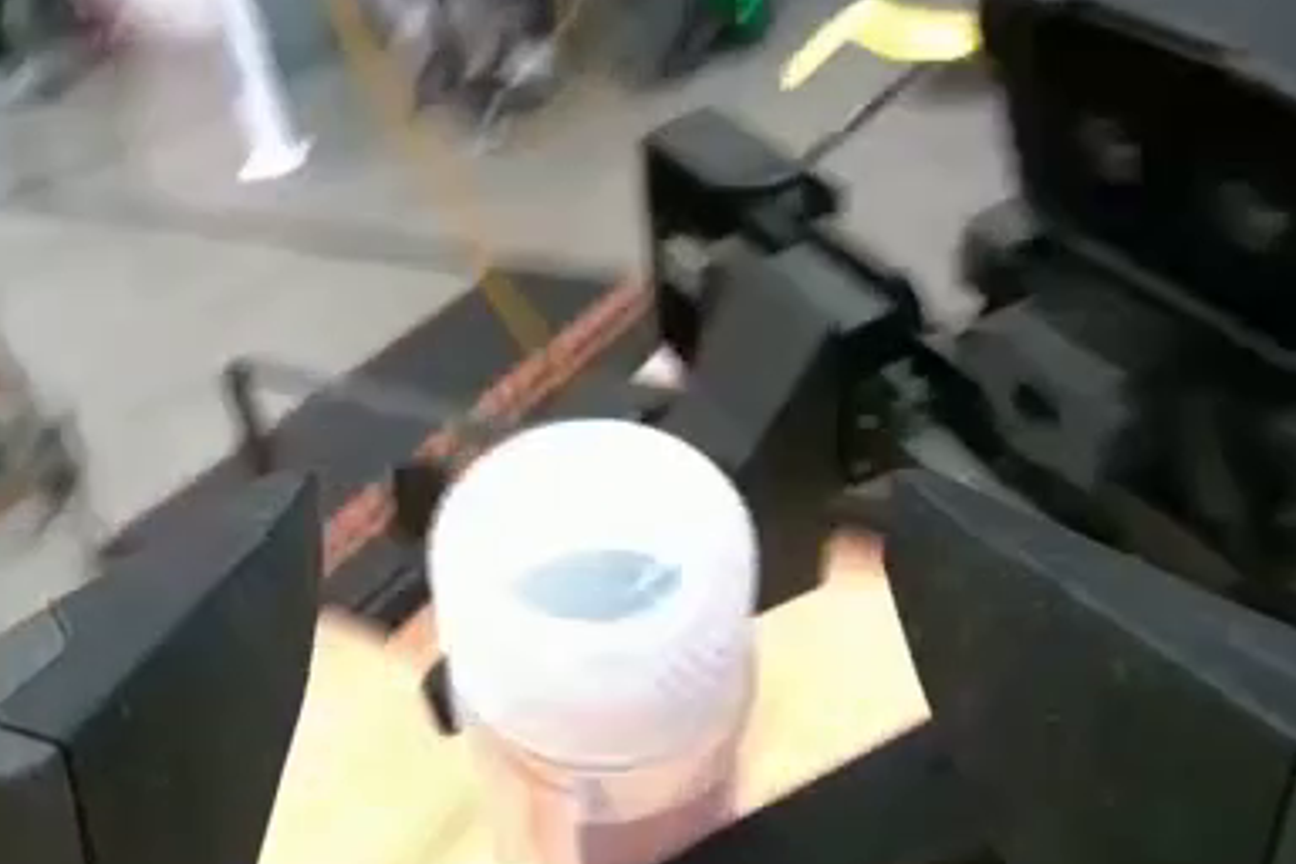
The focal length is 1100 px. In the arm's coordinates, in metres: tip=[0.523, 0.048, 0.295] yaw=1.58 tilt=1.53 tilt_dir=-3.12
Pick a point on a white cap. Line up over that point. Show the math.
White cap: pixel (595, 531)
Spot straight below the gripper: (602, 535)
Offset right in the image ~ -0.001 m
Offset up in the image ~ -0.004 m
Image right, in the arm's axes = (cos(yaw), sin(yaw)) = (cos(1.58), sin(1.58)) = (-0.009, 1.000)
Image up, in the arm's axes = (-sin(yaw), cos(yaw)) = (-1.000, -0.009)
Move = offset right * image right + offset up * image up = -0.001 * (-0.009, 1.000) + (-0.004) * (-1.000, -0.009) = (0.004, -0.001) m
Target = tip + move = (0.523, 0.048) + (0.004, -0.001) = (0.527, 0.047) m
Length of the move = sqrt(0.004**2 + (-0.001)**2) = 0.004 m
Lined up before the move (within 0.02 m)? 0.004 < 0.02, so yes
